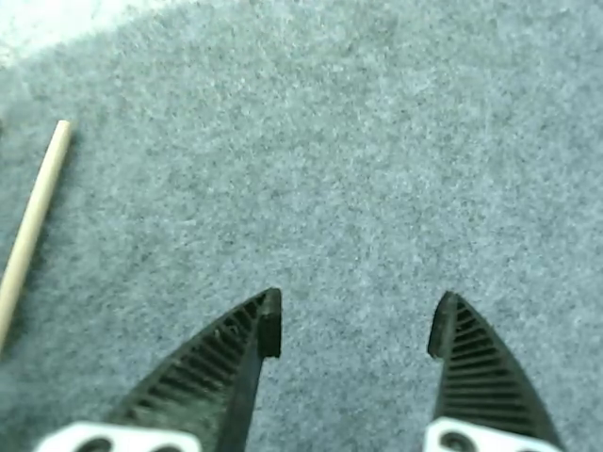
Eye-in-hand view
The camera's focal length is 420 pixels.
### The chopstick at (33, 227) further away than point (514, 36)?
No

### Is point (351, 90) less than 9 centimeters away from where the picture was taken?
No

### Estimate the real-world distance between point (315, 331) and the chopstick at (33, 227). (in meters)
The 3D distance between point (315, 331) and the chopstick at (33, 227) comes to 0.096 meters.

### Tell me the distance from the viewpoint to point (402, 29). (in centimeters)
Point (402, 29) lies at roughly 17.8 centimeters from the camera.

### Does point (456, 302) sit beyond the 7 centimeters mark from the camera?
Yes

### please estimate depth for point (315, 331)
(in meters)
From the viewpoint of this photo, point (315, 331) is 0.144 meters away.

